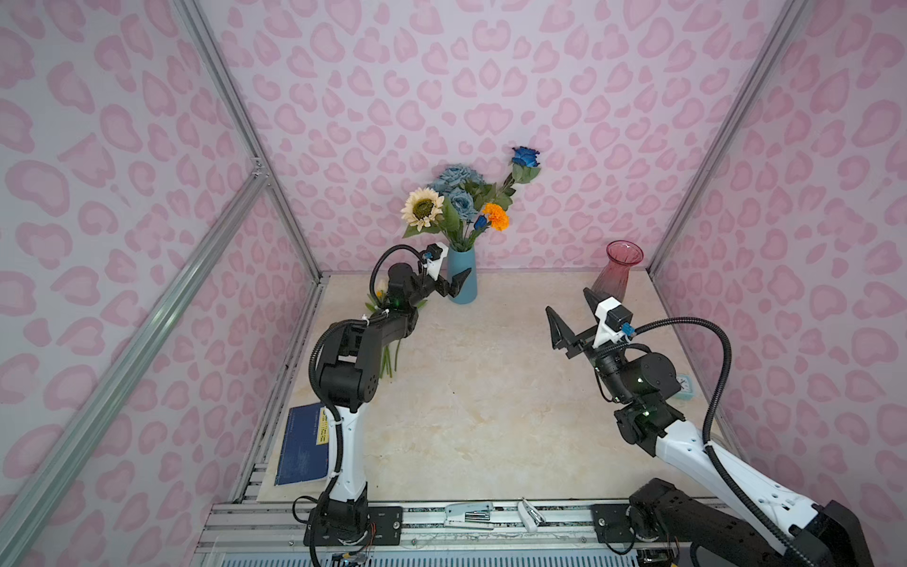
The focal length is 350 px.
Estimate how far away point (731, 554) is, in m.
0.514
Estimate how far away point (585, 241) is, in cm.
116.7
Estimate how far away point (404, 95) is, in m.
0.840
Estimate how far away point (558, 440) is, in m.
0.873
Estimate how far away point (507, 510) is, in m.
0.779
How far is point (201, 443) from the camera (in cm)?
74.3
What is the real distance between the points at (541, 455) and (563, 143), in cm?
79.6
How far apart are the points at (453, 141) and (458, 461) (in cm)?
80.4
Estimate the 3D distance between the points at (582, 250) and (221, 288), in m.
1.059
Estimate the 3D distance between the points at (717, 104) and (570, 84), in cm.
36.9
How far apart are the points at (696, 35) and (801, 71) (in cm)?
22.0
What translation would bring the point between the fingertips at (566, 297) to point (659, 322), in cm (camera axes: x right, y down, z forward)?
9.7, 3.8, -14.8
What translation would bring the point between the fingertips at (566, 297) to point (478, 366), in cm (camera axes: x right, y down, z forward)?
-15.6, 19.1, 32.1
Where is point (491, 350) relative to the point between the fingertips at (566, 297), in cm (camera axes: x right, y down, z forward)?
-11.7, 15.1, 36.1
